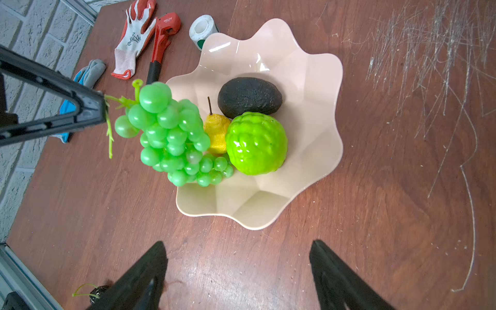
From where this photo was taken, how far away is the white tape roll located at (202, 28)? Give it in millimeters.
About 333 millimeters.

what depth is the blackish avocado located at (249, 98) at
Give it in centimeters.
About 22.4 centimeters.

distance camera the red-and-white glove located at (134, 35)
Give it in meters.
About 0.442 meters.

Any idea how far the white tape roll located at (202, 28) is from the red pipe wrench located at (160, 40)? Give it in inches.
About 4.5 inches.

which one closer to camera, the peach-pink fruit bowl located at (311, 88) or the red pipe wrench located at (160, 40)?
The peach-pink fruit bowl.

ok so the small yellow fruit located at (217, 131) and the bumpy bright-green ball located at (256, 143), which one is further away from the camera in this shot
The small yellow fruit.

